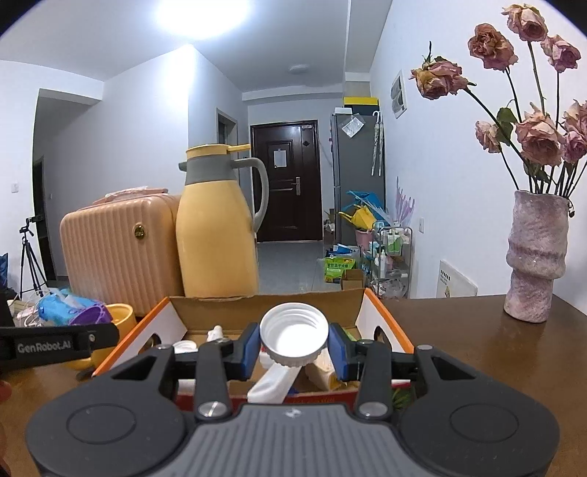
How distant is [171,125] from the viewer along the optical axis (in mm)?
2395

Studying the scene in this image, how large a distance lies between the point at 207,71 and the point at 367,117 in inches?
80.59

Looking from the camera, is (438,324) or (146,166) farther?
(146,166)

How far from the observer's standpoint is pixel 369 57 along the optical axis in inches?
96.42

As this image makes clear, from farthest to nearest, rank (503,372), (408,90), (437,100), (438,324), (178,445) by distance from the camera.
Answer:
(408,90) > (437,100) > (438,324) > (503,372) > (178,445)

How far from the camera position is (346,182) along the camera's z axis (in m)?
2.845

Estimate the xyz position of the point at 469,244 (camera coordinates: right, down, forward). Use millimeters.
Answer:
(777, -92, 1030)

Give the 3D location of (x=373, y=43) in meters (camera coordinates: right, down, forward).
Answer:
(0.842, -2.359, 2.096)

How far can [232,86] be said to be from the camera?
11.599 feet

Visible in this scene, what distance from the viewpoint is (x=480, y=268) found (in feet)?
3.089

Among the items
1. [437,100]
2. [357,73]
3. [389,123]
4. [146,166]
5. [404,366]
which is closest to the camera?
[404,366]

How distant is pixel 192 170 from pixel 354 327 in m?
0.380

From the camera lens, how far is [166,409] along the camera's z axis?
52 millimetres

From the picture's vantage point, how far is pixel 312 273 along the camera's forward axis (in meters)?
3.241

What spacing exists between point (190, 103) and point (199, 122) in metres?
0.274

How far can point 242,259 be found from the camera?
45.9cm

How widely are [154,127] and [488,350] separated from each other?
3209 millimetres

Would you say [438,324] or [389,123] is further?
[389,123]

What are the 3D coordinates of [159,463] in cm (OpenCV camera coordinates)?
(-2.5, 3.7, 3.6)

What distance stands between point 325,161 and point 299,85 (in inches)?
55.44

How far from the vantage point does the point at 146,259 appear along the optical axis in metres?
0.438

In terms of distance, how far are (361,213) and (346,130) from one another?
979 millimetres

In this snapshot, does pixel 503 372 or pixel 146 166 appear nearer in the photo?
pixel 503 372
